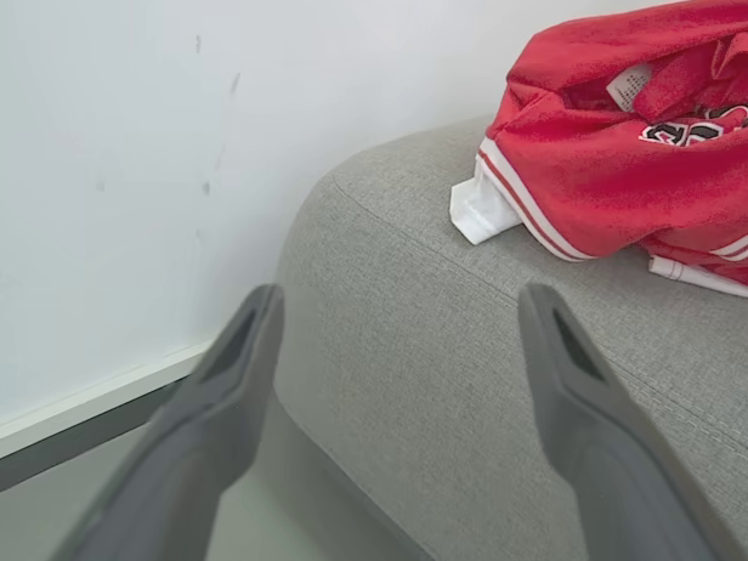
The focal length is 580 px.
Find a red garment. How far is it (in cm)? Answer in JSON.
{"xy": [684, 164], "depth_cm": 30.5}
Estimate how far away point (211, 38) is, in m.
0.464
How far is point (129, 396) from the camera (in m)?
0.558
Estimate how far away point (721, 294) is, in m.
0.340
